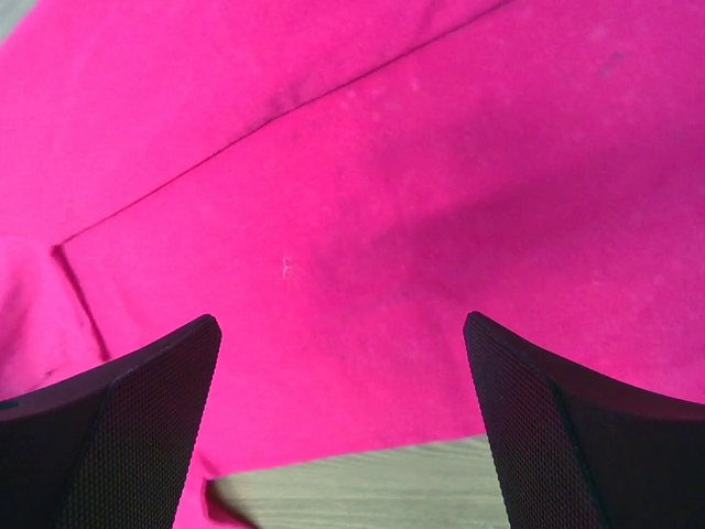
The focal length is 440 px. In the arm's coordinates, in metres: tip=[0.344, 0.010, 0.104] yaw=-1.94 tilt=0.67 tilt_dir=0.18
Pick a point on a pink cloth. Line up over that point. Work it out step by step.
Pink cloth: pixel (456, 157)
Going straight down, the gripper lands at: (408, 257)
Gap right in the image: about 0.021 m
Gap up in the image: about 0.050 m
Image right, in the arm's axes = (cos(yaw), sin(yaw)) = (cos(-1.94), sin(-1.94)) = (-0.361, -0.933)
Image up, in the arm's axes = (-sin(yaw), cos(yaw)) = (0.933, -0.361)
Move = gap right * image right + gap up * image up = 0.021 * (-0.361, -0.933) + 0.050 * (0.933, -0.361) = (0.039, -0.038) m
New position = tip + move = (0.344, 0.010) + (0.039, -0.038) = (0.383, -0.028) m
Distance to move = sqrt(0.039^2 + (-0.038)^2) = 0.054 m
Lined up already (within 0.02 m)? 0.054 >= 0.02, so no
